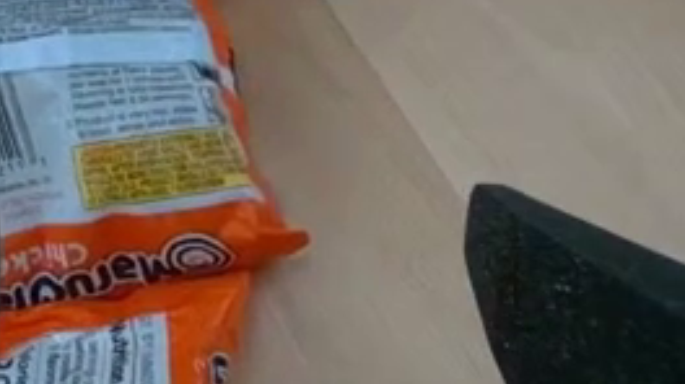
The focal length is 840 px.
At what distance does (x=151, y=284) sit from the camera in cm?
16.5

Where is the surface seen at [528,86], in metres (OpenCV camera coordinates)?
(0.045, -0.027, 0.227)

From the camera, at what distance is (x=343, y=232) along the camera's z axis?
21.0 cm

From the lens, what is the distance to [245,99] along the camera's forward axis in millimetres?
223

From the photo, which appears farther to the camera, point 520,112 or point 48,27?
point 520,112

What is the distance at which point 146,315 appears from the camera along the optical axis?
0.491 ft

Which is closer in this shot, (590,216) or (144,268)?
(144,268)

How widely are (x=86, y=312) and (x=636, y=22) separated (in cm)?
16.2

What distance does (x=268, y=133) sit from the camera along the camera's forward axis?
220mm

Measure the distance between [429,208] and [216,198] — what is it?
6.7 cm

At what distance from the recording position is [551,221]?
0.324 feet

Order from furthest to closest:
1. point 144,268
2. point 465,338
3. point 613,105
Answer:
point 613,105
point 465,338
point 144,268

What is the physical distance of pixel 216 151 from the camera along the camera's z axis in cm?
16.8

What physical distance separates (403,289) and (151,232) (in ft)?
0.225

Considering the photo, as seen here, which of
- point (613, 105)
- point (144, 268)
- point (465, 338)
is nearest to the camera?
point (144, 268)

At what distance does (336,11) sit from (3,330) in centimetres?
12.8

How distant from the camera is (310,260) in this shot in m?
0.207

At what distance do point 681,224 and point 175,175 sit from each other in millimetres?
120

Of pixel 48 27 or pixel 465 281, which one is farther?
pixel 465 281

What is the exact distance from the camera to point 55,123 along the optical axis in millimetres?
163

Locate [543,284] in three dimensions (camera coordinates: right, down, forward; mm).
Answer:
(20, 9, 94)

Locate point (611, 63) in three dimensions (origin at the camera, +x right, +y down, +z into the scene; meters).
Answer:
(0.066, -0.033, 0.231)
